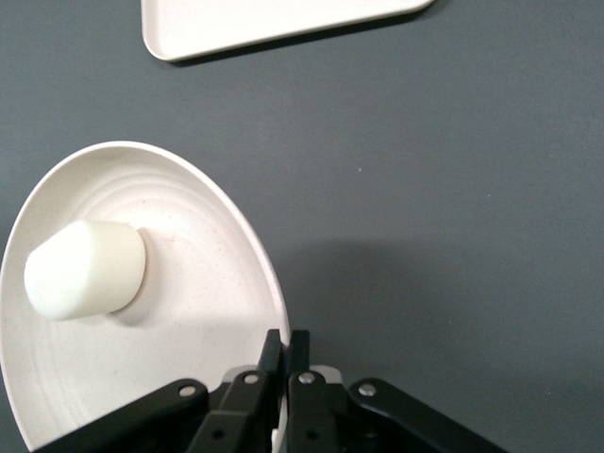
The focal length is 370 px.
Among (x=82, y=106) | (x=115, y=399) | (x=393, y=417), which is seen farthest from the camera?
(x=82, y=106)

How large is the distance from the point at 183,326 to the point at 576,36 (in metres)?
0.340

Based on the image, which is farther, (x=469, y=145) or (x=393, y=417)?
(x=469, y=145)

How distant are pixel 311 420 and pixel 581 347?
0.281m

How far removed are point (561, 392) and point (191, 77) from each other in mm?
431

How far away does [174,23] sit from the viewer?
0.371 metres

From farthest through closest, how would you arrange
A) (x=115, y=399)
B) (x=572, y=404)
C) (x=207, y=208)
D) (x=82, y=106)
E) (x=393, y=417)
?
(x=82, y=106) > (x=572, y=404) > (x=115, y=399) > (x=207, y=208) > (x=393, y=417)

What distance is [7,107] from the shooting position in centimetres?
45.0

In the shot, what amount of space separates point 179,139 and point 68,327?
0.227 m

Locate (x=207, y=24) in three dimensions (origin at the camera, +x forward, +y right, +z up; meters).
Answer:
(0.359, -0.096, 0.202)

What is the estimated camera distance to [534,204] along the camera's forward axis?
0.927 feet

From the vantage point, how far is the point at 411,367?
1.024 ft

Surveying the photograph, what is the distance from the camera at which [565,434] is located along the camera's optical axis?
0.916 ft

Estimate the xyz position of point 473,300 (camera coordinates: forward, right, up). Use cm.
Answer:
(29.7, 13.8, -5.9)

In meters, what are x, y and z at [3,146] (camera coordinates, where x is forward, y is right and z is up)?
(0.453, -0.377, 0.102)

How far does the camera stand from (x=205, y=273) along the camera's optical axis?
7.04 inches

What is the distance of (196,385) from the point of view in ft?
0.379

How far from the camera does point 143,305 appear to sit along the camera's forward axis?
19.2 cm

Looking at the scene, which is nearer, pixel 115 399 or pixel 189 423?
pixel 189 423

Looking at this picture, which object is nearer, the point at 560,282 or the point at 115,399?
the point at 115,399

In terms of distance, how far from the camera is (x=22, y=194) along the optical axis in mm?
445

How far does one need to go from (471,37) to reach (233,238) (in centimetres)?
26.3

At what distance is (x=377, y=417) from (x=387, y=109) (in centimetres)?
26.9
